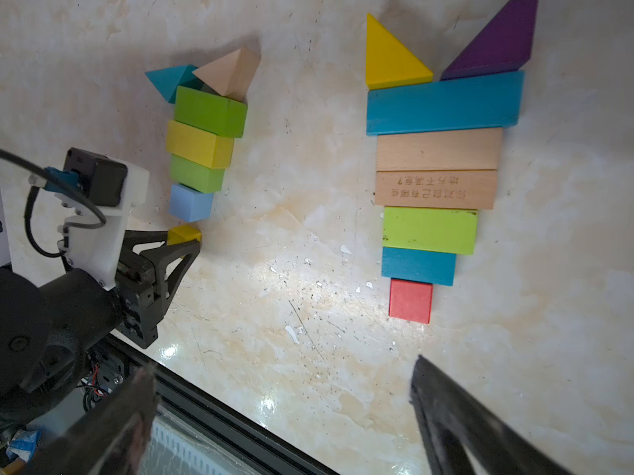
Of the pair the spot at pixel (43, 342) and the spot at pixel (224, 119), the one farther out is the spot at pixel (224, 119).
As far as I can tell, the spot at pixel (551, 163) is 19 centimetres from the camera.
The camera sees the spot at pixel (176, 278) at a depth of 27 centimetres.
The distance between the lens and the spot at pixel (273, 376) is 30 centimetres.
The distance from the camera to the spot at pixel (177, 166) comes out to 25 centimetres.
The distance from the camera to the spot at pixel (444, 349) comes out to 24 centimetres.
